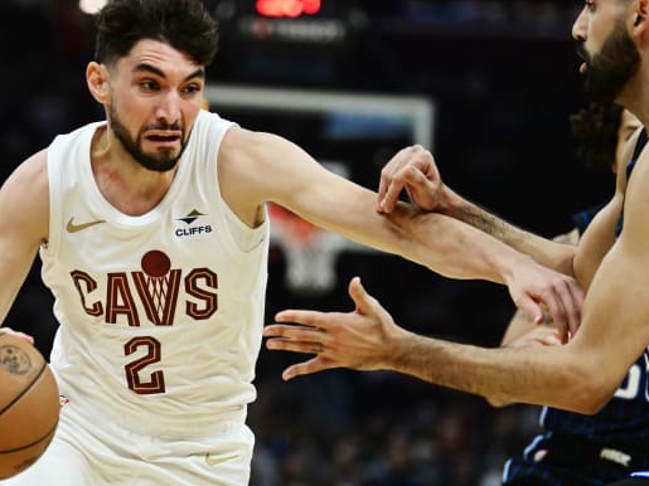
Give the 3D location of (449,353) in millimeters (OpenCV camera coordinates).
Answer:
(365, 322, 7503)

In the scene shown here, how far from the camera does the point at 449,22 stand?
26094 millimetres

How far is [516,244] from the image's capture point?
8811 millimetres

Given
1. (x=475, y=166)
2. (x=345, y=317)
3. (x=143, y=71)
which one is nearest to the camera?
(x=345, y=317)

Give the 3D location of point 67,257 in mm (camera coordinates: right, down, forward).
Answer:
(-896, 50, 8930)

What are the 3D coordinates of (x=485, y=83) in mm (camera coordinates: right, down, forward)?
(2170, -2144, 34524)

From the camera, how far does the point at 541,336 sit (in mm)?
9695

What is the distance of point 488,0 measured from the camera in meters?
27.9

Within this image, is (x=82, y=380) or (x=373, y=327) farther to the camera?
(x=82, y=380)

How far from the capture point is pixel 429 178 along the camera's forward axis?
8605mm

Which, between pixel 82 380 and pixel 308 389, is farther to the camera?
pixel 308 389

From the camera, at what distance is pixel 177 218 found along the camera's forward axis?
8886 mm

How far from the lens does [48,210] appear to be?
8.96 metres

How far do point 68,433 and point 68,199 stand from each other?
82 cm

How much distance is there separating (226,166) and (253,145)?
126 mm

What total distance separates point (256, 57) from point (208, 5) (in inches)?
38.3

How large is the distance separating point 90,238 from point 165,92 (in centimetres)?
58

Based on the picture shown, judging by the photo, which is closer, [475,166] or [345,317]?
[345,317]

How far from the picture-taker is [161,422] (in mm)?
8940

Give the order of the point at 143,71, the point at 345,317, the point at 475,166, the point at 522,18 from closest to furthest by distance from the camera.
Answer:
1. the point at 345,317
2. the point at 143,71
3. the point at 522,18
4. the point at 475,166

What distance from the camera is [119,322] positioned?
29.0 feet

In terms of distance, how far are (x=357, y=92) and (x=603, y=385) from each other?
1344 centimetres

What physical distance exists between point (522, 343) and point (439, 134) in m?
23.6
